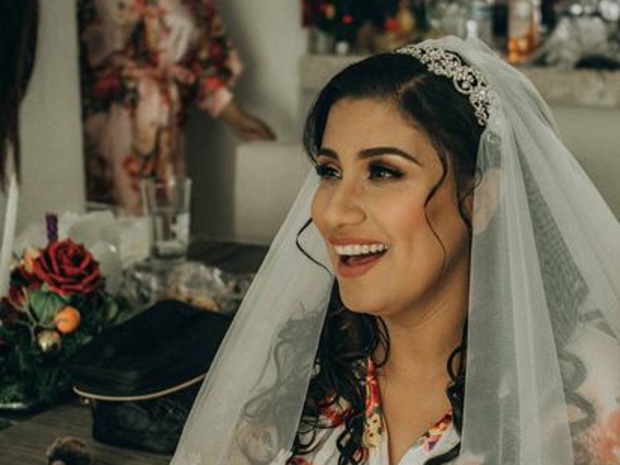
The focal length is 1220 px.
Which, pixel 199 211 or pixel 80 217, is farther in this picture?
pixel 199 211

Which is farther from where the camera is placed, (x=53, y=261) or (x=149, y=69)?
(x=149, y=69)

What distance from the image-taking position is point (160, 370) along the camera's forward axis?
1765 mm

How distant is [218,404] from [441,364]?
1.03 feet

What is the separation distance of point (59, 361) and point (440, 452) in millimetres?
715

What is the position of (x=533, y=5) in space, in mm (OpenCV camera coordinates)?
(799, -813, 4374)

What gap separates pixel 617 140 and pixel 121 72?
1.68 metres

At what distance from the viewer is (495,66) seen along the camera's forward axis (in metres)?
1.68

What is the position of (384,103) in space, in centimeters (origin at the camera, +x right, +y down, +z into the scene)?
(10, -18, 168)

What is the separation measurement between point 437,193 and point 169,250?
0.97 metres

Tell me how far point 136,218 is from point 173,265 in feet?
0.80

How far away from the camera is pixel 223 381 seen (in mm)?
1710

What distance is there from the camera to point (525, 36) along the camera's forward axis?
4.36 meters

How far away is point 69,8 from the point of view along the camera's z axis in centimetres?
385

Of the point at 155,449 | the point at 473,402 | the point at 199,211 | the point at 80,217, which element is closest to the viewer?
the point at 473,402

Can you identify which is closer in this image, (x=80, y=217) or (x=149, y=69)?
(x=80, y=217)

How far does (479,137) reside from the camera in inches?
65.1

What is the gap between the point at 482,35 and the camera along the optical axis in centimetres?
438

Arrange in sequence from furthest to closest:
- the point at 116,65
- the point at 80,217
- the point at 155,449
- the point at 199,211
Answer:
the point at 199,211 > the point at 116,65 > the point at 80,217 > the point at 155,449

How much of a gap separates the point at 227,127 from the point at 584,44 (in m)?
1.49

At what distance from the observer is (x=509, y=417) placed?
58.5 inches

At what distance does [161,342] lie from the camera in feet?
6.12

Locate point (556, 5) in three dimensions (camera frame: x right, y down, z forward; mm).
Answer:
(951, -878, 4724)
